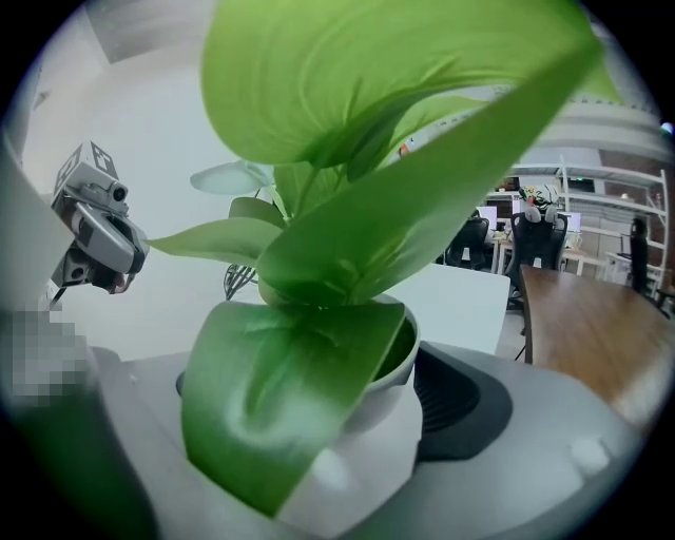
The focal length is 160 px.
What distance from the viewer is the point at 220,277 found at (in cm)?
93.3

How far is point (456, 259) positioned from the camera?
165.9cm

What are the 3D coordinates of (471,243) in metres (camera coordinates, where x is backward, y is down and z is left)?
(-1.459, -0.259, -1.517)

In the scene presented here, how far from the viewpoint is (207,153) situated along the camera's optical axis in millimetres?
750

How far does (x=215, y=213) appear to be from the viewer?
0.86m

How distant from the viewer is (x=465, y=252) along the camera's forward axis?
1.55 metres

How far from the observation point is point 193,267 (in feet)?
2.72

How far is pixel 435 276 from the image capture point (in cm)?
36.2

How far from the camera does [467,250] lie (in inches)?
60.09

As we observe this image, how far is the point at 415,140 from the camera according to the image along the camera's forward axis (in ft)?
4.82

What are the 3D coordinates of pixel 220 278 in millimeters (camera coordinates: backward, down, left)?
(-933, 85, 774)

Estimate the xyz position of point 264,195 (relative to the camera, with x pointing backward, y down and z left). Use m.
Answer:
(-1.000, -0.491, 0.500)
